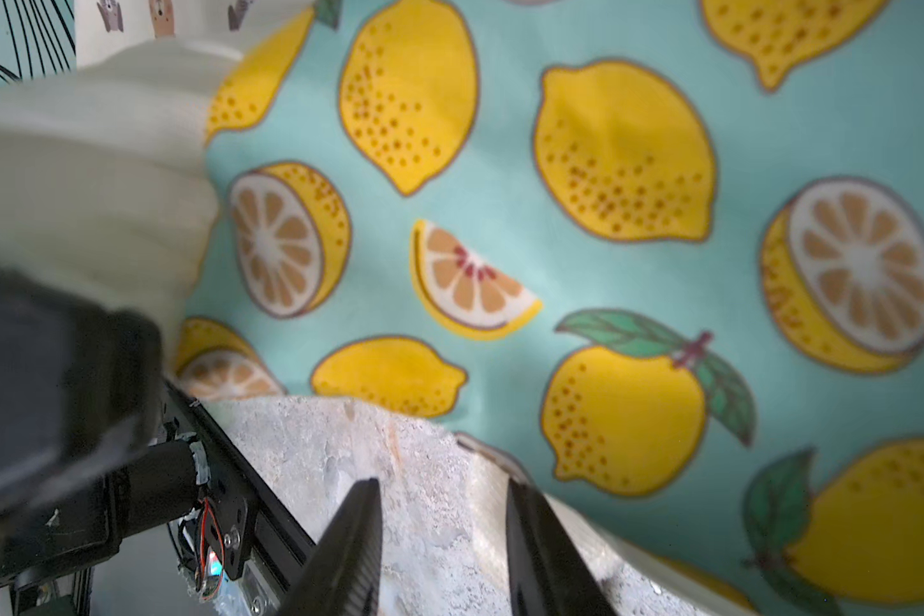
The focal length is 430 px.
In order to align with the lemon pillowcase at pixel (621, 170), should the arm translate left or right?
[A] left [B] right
B

